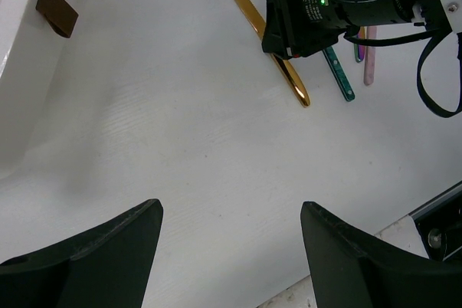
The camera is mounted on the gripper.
From the jaws, how far left or right is the gold utensil (cm)?

0.9 to the right

how far ahead along the gripper direction is the gold utensil
Measure in cm. Number only.

32.6

